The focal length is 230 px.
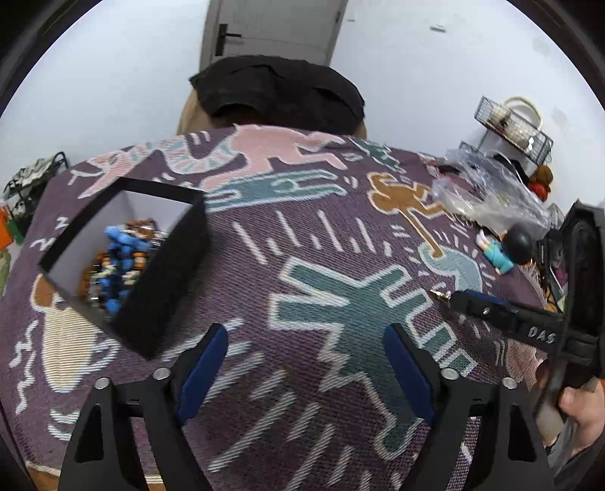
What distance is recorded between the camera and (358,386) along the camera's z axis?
0.15 meters

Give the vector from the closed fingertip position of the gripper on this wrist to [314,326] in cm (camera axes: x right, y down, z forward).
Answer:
(0.7, 1.3, 4.1)

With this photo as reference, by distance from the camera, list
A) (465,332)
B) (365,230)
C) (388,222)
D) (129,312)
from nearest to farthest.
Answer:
(129,312) → (465,332) → (365,230) → (388,222)

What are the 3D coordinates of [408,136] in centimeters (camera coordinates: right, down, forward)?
(49.5, -60.6, 91.5)

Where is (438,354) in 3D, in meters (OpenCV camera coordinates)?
(0.119, 0.082, 0.172)

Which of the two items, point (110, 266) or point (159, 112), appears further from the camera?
point (159, 112)

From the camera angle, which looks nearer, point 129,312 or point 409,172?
point 129,312

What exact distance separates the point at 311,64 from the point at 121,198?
654 mm

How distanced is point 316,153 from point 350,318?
306 mm

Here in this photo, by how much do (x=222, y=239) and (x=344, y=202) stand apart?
161 millimetres

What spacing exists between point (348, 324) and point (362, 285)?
0.04 metres

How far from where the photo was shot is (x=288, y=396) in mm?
134

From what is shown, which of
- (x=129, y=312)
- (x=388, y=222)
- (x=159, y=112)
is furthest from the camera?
(x=159, y=112)

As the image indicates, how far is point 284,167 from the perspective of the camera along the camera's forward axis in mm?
318

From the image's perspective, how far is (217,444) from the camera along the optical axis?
102 millimetres

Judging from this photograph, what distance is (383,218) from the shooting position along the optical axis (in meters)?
0.28

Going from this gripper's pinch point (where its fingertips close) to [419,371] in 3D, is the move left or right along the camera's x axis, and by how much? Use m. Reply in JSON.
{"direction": "right", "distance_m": 0.044}

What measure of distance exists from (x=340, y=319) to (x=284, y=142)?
12.36 inches

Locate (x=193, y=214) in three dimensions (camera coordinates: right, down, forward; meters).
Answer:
(-0.077, -0.034, 0.147)

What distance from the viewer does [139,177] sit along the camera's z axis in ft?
0.83

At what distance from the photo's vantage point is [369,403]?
13.8 cm

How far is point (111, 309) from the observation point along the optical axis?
104 millimetres

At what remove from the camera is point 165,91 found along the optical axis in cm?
94.6

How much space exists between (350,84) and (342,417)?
0.77 meters

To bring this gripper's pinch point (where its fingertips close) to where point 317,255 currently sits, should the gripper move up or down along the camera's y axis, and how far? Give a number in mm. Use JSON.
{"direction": "up", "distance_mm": 41}

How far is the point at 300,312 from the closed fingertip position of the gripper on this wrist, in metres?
0.05
